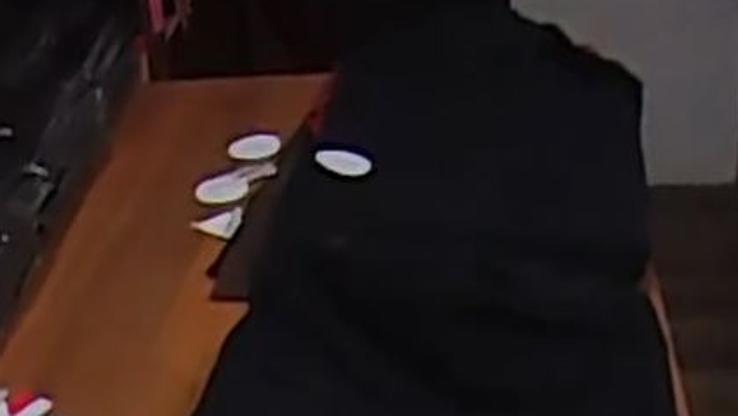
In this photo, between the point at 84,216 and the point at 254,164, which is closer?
the point at 84,216

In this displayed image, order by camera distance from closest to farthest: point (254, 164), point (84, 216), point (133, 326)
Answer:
1. point (133, 326)
2. point (84, 216)
3. point (254, 164)

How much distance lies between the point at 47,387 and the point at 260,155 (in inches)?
19.68

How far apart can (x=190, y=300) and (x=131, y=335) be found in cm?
8.4

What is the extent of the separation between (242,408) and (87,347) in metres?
0.269

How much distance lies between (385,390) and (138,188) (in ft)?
1.758

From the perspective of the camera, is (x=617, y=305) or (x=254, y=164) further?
(x=254, y=164)

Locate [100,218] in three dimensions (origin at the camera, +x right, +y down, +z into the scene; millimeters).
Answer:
(-271, 11, 1366)

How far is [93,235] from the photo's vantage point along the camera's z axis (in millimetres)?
1343

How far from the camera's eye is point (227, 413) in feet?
3.185

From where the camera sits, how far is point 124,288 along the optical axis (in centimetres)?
127.7

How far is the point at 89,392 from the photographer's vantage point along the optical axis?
1142 millimetres

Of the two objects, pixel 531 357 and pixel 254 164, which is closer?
pixel 531 357

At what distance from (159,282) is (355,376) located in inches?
13.33

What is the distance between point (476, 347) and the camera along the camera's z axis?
1058 mm

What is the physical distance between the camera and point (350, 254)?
3.718 feet

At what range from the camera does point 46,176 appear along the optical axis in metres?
1.317

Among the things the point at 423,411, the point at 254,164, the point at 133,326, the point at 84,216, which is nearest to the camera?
the point at 423,411

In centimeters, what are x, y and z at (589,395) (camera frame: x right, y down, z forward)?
(16.3, 14.0, 104.1)

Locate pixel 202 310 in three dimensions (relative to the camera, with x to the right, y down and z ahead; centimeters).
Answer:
(-15.6, 9.7, 128.3)

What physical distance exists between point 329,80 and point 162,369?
21.92 inches

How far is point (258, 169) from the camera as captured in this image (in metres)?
1.534

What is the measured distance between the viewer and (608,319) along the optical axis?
107.6cm
